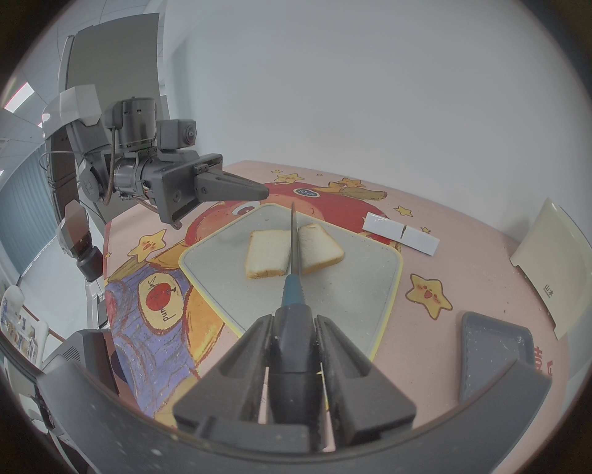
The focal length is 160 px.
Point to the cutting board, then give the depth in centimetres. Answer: (x=359, y=290), 15.8 centimetres
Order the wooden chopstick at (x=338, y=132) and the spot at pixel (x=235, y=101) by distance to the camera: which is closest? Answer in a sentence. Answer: I can't spot any wooden chopstick.
